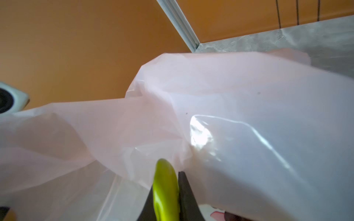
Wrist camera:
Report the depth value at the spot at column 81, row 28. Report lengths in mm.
In this image, the depth of the spot at column 81, row 28 is roughly 397 millimetres.
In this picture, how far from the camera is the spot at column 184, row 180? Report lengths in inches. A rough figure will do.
In this image, the depth of the spot at column 184, row 180 is roughly 3 inches.
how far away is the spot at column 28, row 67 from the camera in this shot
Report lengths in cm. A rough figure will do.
Seen from the camera, the spot at column 28, row 67 lies at a depth of 36 centimetres.
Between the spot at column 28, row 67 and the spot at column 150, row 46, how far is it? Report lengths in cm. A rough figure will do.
The direct distance between the spot at column 150, row 46 and the spot at column 28, row 67 works out to 39 centimetres.
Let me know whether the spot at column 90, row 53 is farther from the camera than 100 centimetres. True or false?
false
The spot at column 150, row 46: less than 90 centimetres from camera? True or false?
true
